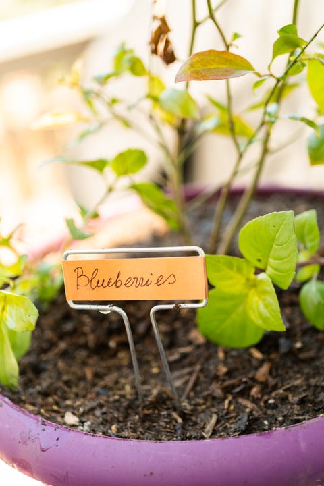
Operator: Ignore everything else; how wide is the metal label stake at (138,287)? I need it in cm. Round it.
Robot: 9 cm.
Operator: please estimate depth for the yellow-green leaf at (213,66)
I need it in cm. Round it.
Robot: 49 cm.
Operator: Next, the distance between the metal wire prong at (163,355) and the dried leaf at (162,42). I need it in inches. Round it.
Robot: 8 in.
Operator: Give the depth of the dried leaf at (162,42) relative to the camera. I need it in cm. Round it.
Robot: 54 cm.
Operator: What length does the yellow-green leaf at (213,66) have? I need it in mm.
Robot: 45 mm.
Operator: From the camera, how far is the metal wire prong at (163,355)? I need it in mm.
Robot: 524 mm.
